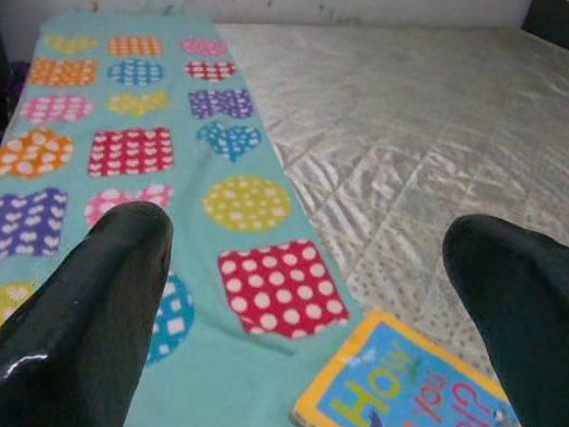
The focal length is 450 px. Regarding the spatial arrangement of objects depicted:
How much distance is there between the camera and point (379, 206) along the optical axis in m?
0.738

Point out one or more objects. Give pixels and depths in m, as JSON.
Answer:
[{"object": "book", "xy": [409, 405], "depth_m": 0.455}]

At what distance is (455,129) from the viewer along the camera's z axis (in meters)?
0.991

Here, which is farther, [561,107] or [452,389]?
[561,107]

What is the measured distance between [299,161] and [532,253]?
75.0 cm

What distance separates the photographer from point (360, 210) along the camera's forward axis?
72.5 centimetres

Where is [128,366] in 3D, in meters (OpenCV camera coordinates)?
(-0.028, 0.027, 0.079)

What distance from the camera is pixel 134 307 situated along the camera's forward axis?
79 millimetres

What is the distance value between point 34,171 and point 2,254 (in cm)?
19.1

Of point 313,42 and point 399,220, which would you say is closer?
point 399,220

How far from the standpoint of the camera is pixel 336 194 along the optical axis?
2.469 ft

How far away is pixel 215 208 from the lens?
676mm

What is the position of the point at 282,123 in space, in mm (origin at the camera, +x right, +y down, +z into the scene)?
(-4, -191, 930)

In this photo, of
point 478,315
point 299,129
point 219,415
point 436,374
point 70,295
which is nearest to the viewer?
point 70,295

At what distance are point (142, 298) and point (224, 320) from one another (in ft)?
1.474

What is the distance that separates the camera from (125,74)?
3.331ft

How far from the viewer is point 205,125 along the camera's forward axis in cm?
87.2

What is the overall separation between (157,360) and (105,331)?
43.7cm
